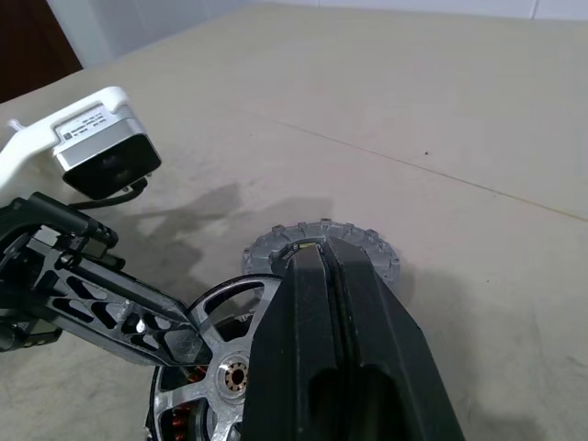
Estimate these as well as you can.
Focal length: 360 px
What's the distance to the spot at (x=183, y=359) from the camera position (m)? Around 0.130 m.
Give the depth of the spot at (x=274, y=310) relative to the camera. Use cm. The spot at (x=274, y=310) sits about 7.2 cm away.
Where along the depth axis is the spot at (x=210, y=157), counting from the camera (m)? Depth: 0.346 m.
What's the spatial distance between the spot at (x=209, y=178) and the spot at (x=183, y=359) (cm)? That's roughly 21.1 cm.
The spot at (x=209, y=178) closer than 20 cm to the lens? no
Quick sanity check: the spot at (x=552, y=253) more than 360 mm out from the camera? no
